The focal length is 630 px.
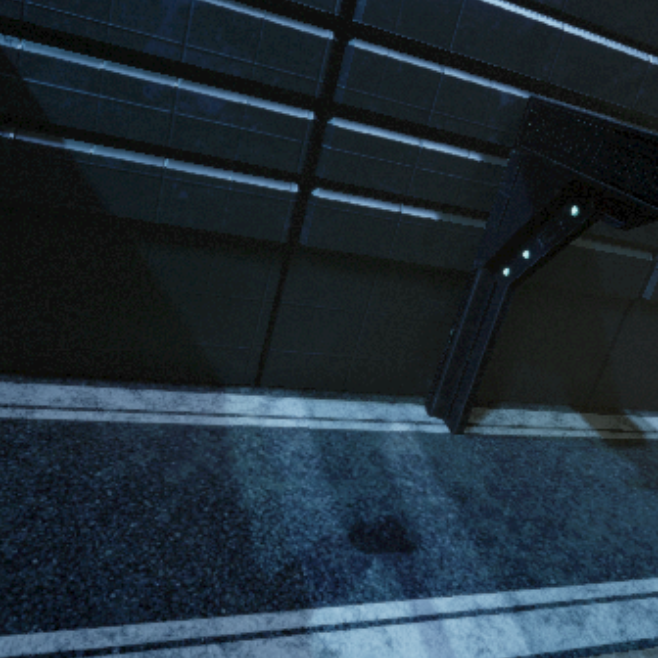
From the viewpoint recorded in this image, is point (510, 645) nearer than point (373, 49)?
Yes

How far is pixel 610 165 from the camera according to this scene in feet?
20.7

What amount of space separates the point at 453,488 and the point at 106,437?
4.27m

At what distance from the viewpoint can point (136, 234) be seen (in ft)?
25.9

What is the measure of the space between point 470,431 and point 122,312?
525cm

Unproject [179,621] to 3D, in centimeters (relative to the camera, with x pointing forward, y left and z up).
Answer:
(588, 123, -247)

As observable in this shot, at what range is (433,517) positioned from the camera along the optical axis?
7.71 m

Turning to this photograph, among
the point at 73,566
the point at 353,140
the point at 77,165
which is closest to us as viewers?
the point at 73,566

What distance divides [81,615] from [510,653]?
12.8 feet

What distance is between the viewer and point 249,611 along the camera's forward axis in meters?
6.09

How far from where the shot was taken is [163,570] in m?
6.31

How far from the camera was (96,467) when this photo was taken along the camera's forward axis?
24.1 feet

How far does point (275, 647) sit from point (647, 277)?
314 inches

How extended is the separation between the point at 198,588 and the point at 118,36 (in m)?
5.53

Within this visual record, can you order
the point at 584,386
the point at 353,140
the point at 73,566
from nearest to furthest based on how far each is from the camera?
the point at 73,566 < the point at 353,140 < the point at 584,386

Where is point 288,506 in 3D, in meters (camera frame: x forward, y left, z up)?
(7.39, 0.40, -1.95)

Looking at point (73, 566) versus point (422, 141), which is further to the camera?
point (422, 141)

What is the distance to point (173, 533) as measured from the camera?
6724 millimetres

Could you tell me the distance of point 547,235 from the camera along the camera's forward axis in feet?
24.8

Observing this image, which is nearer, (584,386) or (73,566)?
(73,566)

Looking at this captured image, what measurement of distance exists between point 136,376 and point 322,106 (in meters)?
4.32

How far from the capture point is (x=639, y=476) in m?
9.50

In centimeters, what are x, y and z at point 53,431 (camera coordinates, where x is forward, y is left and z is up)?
(769, 303, -110)
